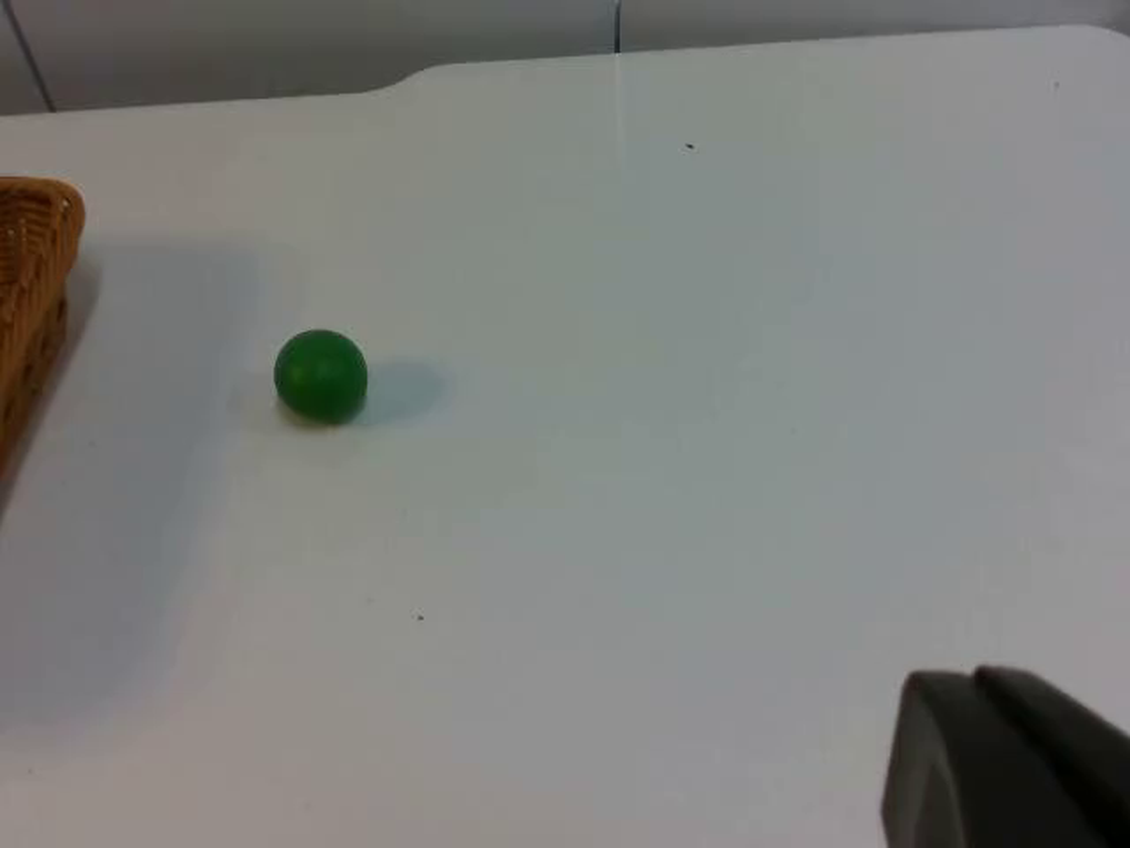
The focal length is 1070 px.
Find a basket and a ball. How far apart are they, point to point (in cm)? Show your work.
Basket: pixel (34, 265), depth ≈ 49.2 cm
Ball: pixel (320, 375), depth ≈ 49.4 cm
Offset in the image plane ≈ 13.7 cm
Depth offset = 49.4 - 49.2 = 0.2 cm
Total distance = √(offset in the image plane² + depth offset²) = √(13.7² + 0.2²) = 13.7 cm
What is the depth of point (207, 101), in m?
0.791
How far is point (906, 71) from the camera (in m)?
0.726
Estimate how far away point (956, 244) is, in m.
0.602
